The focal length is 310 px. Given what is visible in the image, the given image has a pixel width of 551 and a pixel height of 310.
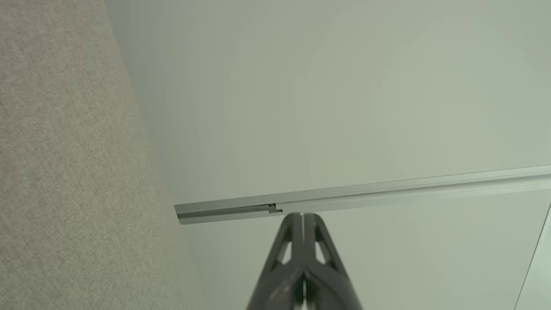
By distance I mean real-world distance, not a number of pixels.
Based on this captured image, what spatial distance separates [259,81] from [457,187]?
554 millimetres

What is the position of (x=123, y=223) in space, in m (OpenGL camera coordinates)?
(-0.141, -0.064, -0.303)

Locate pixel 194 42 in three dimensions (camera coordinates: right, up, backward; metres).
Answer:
(-0.149, 0.209, -0.637)

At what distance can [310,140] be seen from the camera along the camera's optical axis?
716 mm

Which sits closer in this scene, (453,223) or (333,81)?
(333,81)

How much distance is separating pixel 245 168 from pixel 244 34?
10.96 inches

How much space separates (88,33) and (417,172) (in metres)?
0.689

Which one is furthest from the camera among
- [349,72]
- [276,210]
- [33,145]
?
[276,210]

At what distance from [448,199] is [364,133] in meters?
0.305

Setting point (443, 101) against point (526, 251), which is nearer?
point (443, 101)

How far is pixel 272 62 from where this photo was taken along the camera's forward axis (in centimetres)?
65.0

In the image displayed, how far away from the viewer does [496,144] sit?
70.5 centimetres

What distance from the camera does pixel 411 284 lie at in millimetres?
880

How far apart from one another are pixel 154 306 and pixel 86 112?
0.199 metres

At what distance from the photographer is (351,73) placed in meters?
0.654

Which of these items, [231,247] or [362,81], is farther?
[231,247]

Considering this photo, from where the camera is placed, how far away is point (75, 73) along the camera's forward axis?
28.1 cm

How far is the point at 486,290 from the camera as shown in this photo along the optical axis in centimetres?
89.0

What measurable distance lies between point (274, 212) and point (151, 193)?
44.4 cm

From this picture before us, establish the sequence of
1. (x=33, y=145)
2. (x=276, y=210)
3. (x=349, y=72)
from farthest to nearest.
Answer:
(x=276, y=210), (x=349, y=72), (x=33, y=145)

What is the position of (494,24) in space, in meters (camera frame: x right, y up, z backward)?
(0.432, 0.261, -0.605)

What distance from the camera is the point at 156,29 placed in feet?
2.062

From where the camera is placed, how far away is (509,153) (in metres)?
0.713
